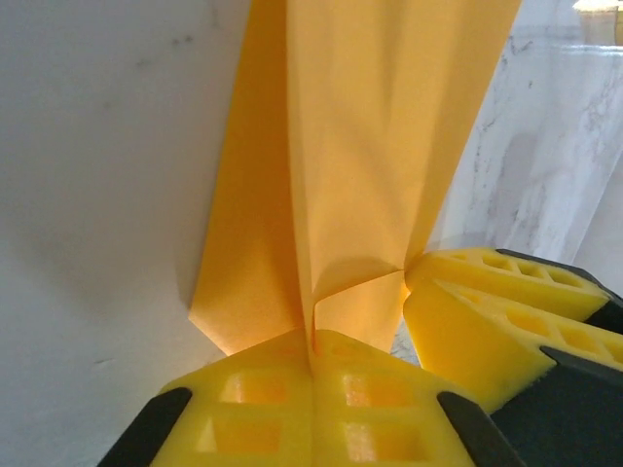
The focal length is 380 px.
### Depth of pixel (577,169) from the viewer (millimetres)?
Looks like 337 millimetres.

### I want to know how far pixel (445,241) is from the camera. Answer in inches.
Estimated at 6.2 inches.

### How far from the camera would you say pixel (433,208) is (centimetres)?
It's 13.8 centimetres away.

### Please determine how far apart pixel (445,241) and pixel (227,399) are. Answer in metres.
They're about 0.118 metres apart.

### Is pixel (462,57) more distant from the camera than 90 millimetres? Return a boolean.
true

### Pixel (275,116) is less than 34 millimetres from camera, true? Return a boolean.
false

